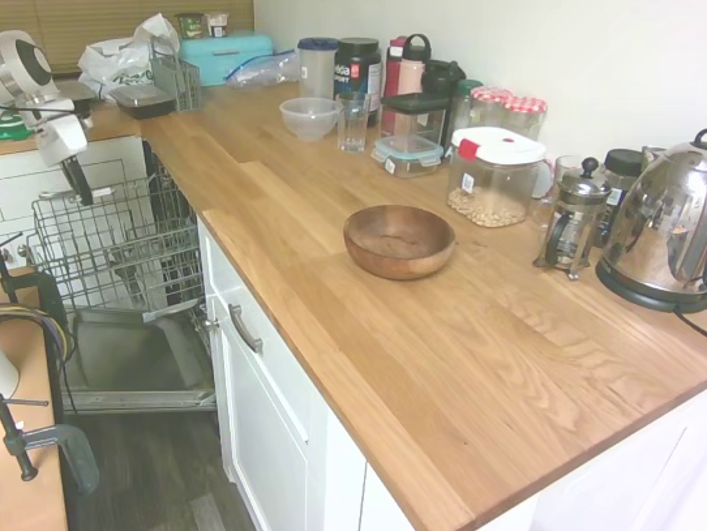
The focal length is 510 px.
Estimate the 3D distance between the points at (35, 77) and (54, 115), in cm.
7.7
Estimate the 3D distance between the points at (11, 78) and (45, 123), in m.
0.101
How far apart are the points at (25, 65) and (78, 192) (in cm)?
26.8
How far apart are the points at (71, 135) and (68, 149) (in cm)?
2.7
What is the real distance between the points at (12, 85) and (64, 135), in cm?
11.6
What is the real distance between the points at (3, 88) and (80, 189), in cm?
23.9
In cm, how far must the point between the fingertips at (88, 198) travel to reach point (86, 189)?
2.2
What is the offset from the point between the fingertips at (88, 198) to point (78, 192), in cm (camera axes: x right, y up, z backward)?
-1.3, 1.3, 1.5
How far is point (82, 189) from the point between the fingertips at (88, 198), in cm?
2.5
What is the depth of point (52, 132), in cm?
98.8
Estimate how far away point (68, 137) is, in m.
0.952
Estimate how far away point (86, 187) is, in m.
1.051
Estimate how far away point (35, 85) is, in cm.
91.5
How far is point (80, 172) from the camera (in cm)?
103.9
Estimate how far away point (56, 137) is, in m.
0.977
